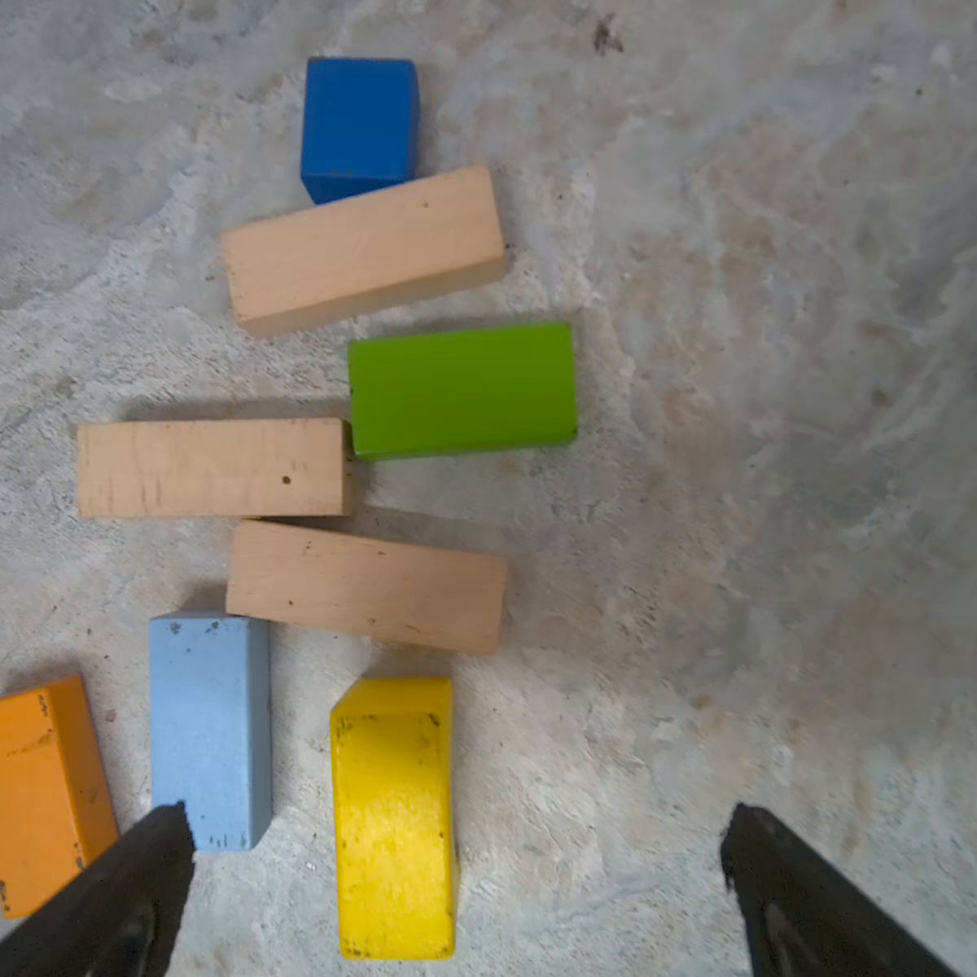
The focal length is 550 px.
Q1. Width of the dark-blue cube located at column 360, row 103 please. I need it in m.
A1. approximately 0.031m

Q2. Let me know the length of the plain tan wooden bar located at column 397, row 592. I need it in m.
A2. approximately 0.077m

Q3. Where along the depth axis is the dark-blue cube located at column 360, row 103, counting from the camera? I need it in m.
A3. approximately 0.149m

